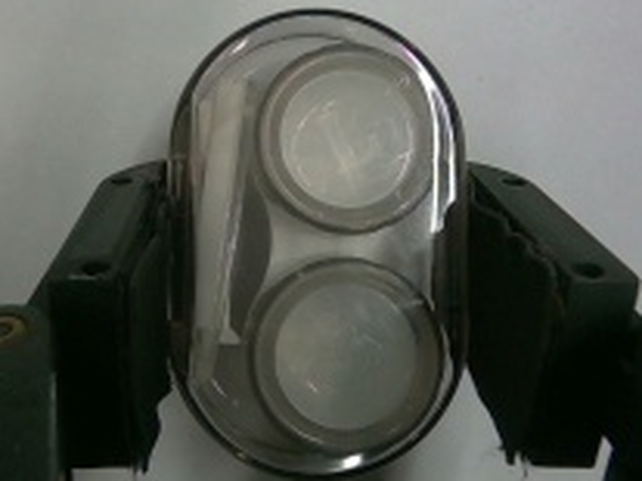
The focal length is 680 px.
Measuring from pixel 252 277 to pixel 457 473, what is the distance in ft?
0.206

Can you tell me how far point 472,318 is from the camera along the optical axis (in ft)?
0.299

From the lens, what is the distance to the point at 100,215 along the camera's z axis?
0.082m

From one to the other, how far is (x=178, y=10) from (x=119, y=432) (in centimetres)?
7.8

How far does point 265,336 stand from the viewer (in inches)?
3.10

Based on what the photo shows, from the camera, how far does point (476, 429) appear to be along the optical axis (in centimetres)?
12.2

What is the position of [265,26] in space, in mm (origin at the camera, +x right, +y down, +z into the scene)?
(-7, -28, 87)

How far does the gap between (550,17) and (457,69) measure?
0.066 feet

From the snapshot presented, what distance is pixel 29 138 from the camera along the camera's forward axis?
11.6 centimetres

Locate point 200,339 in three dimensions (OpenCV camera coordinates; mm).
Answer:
(-14, 12, 78)

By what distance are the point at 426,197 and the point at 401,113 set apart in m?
0.011

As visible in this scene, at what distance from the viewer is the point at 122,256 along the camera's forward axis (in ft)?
0.236

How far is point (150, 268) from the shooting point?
0.254 ft

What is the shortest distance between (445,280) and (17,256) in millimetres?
75

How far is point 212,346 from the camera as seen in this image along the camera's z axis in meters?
0.078

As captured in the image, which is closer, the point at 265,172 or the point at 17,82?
the point at 265,172

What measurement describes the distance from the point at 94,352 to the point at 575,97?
97 millimetres

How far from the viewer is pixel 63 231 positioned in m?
0.116

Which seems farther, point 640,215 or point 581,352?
point 640,215

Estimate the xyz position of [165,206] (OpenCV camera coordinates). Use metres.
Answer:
(-0.021, -0.005, 0.087)
